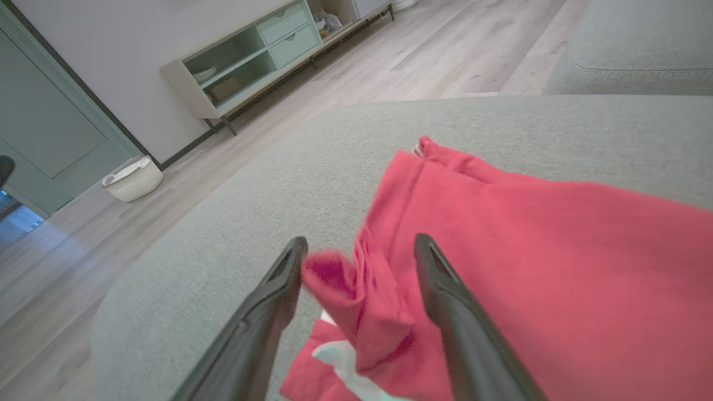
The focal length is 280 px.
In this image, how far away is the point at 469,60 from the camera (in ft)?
4.250

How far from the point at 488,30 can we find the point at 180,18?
1.883 metres

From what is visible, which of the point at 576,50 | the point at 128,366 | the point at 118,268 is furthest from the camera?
the point at 118,268

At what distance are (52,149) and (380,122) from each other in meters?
2.513

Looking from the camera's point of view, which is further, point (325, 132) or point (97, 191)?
point (97, 191)

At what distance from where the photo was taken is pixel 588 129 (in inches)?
7.90

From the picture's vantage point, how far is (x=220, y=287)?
0.759ft

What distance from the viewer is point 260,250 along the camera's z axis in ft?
0.791

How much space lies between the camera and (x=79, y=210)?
1.990 metres

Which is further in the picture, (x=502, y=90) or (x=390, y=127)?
(x=502, y=90)

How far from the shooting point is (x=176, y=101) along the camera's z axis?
5.998 ft

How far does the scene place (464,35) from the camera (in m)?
1.575

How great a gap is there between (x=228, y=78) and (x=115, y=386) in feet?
6.832

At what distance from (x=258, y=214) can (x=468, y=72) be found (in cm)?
129.0

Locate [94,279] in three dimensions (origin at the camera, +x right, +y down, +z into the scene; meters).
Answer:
(-1.154, 0.251, 1.172)

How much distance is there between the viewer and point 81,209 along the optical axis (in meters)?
1.971

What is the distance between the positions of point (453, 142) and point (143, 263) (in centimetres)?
37.7

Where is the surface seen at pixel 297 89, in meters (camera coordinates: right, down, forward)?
(-0.441, -0.986, 2.025)

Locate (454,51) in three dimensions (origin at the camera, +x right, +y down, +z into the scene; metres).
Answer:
(0.519, -0.916, 1.446)

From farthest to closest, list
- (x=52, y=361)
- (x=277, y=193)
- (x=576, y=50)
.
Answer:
(x=52, y=361)
(x=576, y=50)
(x=277, y=193)

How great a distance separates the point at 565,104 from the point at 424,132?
0.413ft

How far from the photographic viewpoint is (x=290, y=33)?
1841 millimetres

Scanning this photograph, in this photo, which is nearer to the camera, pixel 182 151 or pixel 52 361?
pixel 52 361
